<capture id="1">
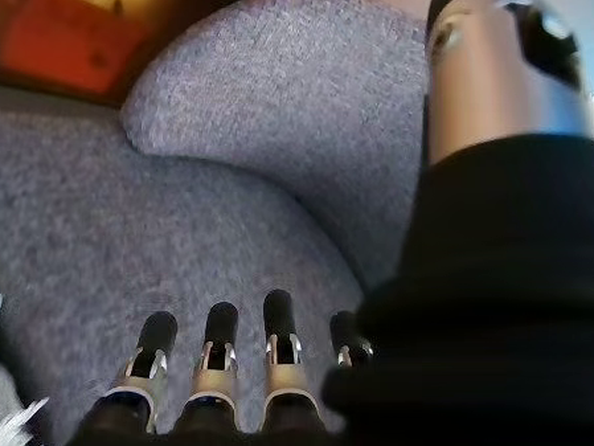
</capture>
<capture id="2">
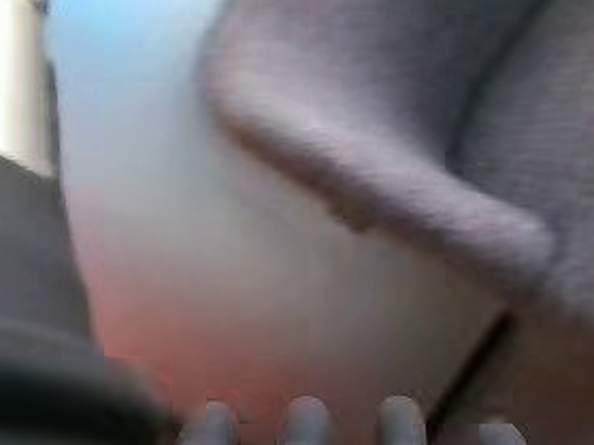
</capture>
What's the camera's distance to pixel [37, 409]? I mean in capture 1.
approximately 30.3 cm

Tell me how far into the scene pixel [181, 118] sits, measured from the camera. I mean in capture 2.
approximately 106.5 cm

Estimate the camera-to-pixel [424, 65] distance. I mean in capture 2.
approximately 96.0 cm

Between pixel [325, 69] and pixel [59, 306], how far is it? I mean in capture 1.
approximately 48.1 cm

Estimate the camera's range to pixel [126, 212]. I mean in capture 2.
approximately 107.2 cm

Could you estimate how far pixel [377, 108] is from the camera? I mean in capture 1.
approximately 69.7 cm

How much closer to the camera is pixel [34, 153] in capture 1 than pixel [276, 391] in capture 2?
78.5 cm

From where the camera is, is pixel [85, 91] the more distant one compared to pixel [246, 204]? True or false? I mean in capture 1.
true

